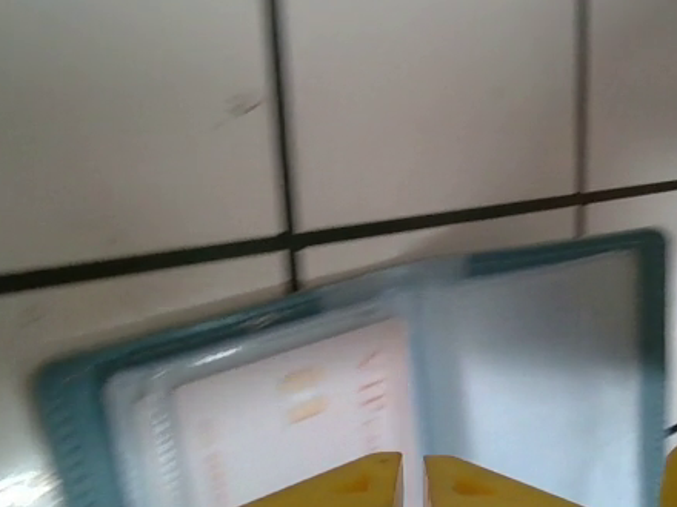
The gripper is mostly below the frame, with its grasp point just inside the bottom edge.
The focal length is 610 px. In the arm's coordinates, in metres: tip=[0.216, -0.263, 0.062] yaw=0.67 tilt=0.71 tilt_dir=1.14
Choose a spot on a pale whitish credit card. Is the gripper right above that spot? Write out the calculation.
Pale whitish credit card: at (262, 426)
Spot straight below the gripper: (267, 386)
Error right in the image ≈ -0.002 m
Error up in the image ≈ -0.010 m
Image right, in the arm's axes = (cos(yaw), sin(yaw)) = (cos(0.67), sin(0.67)) = (0.784, 0.621)
Image up, in the arm's axes = (-sin(yaw), cos(yaw)) = (-0.621, 0.784)
Move = error right × image right + error up × image up = -0.002 × (0.784, 0.621) + (-0.010) × (-0.621, 0.784) = (0.005, -0.009) m
Goal = tip + move = (0.216, -0.263) + (0.005, -0.009) = (0.221, -0.272) m
Length of the move = √(0.005² + (-0.009)²) = 0.010 m
Lined up (within 0.02 m)? 0.010 < 0.02, so yes
